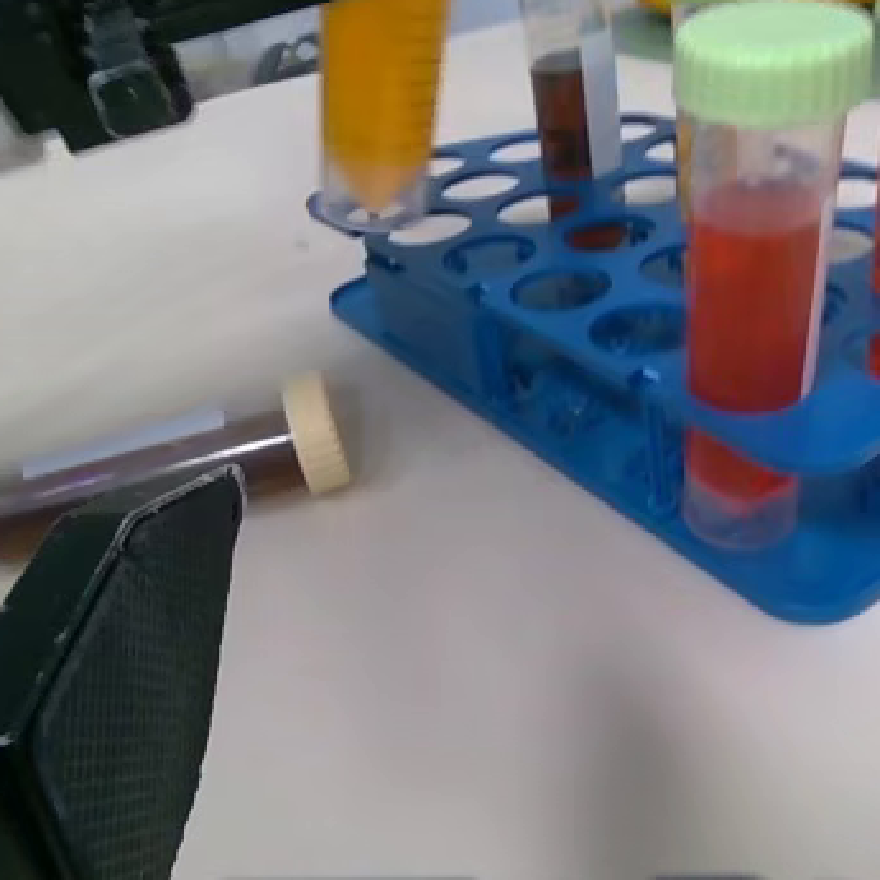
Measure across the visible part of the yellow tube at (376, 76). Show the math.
Real size ~ 2.5 cm
Endpoints: (322, 72), (436, 82)
Size in pixels = sqrt((436 - 322)**2 + (82 - 72)**2) = 114 px
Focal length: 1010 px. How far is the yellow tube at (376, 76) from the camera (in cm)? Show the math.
Distance from the camera = focal length * real size / size in pixels = 1010 * 2.5 / 114 = 22.1 cm
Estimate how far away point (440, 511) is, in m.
0.266
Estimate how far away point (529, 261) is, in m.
0.278
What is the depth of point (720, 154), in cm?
18.2
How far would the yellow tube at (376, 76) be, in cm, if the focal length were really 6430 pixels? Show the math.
Distance from the camera = focal length * real size / size in pixels = 6430 * 2.5 / 114 = 141.0 cm
